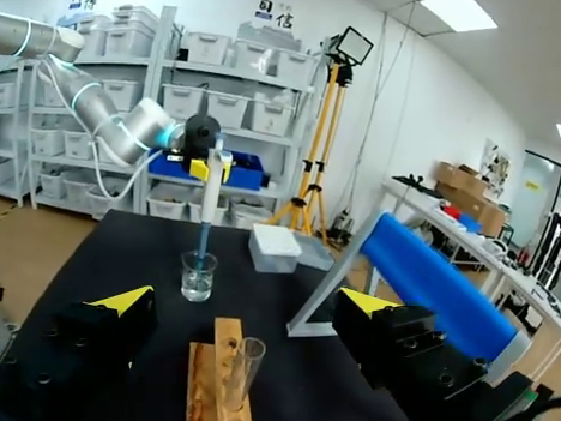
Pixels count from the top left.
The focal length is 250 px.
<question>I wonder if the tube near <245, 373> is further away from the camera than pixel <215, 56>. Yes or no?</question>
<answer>no</answer>
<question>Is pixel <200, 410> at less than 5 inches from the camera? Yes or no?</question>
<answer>no</answer>
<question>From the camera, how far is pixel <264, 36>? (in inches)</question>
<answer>About 74.5 inches.</answer>
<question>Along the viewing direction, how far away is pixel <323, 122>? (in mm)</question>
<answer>Depth: 1663 millimeters.</answer>
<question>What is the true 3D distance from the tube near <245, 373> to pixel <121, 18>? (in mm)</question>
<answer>I'd say 2122 millimeters.</answer>
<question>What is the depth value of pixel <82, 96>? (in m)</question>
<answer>0.436 meters, roughly.</answer>
